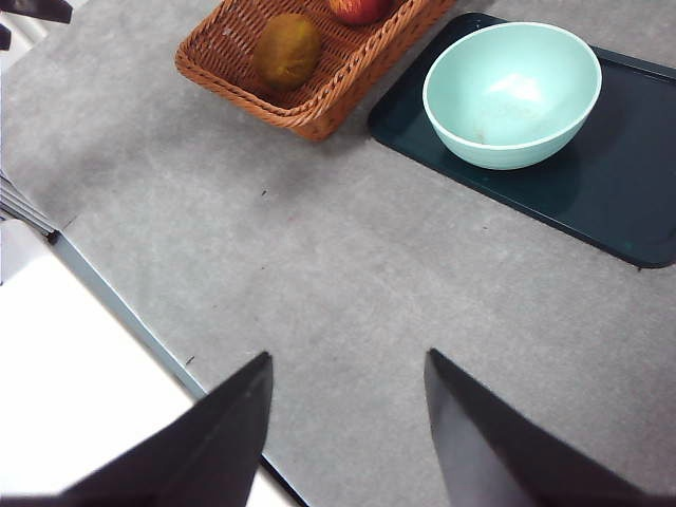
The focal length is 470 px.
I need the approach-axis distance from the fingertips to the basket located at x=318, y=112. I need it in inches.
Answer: Estimated 11.4 in.
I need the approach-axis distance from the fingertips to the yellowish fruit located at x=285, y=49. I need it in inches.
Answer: Estimated 14.6 in.
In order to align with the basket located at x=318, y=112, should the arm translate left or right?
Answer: I'm going with left.
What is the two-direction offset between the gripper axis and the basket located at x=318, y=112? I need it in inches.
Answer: Move the gripper 0.9 in left and 1.5 in up.
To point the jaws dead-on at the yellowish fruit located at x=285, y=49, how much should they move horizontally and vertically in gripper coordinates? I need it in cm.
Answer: Go 5.6 cm left and 8.7 cm up.
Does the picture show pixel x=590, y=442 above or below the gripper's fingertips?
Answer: In the picture, pixel x=590, y=442 is below the gripper's fingertips.
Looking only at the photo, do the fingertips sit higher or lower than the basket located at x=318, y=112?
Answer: The fingertips are lower in the photo.
